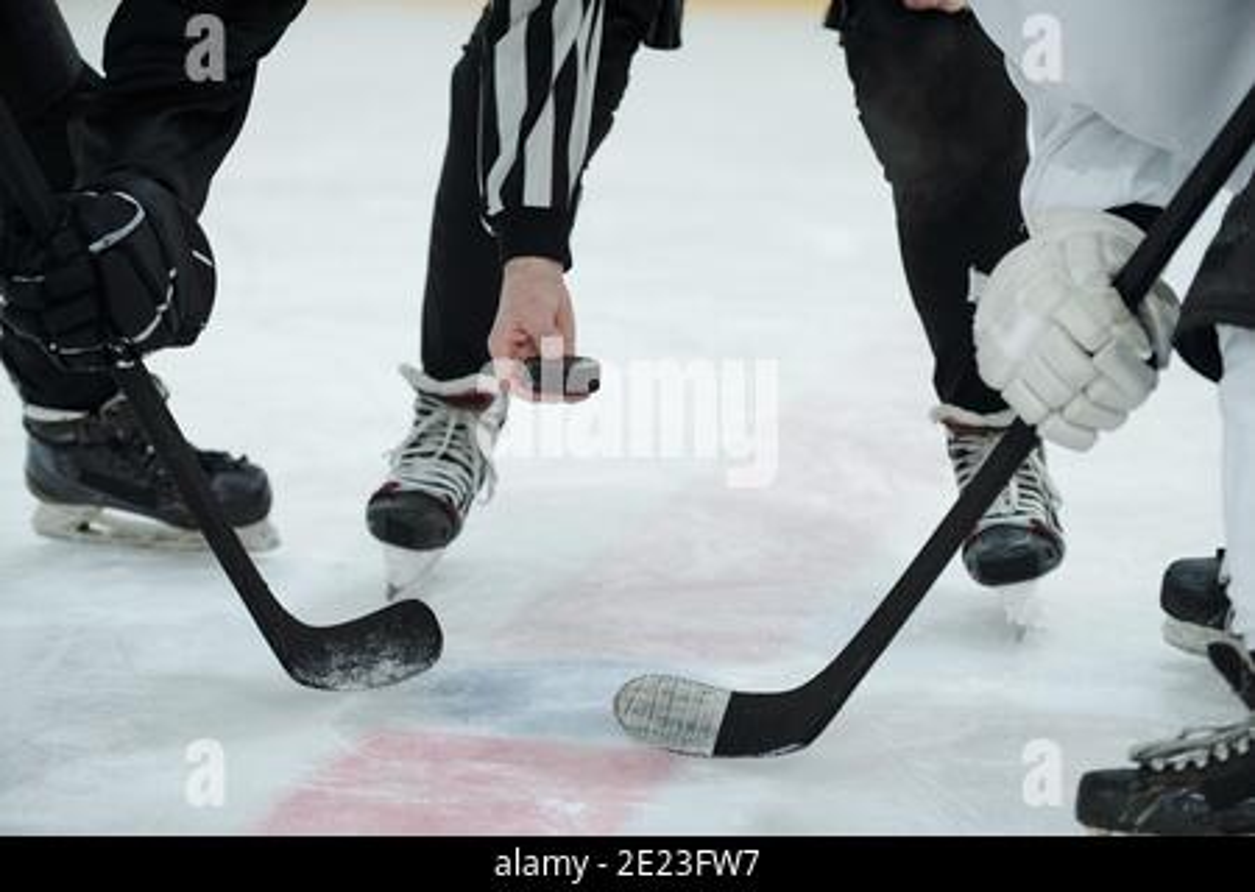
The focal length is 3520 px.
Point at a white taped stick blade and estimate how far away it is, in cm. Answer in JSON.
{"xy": [673, 712], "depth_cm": 347.8}
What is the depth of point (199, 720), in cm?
357.3
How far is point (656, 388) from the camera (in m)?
4.882
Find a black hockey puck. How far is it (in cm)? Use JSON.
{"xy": [564, 377], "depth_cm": 362.0}
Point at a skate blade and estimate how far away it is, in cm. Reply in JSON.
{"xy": [138, 531], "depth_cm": 418.8}
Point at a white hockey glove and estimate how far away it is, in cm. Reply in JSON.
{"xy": [1072, 327], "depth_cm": 321.5}
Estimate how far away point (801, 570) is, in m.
4.081
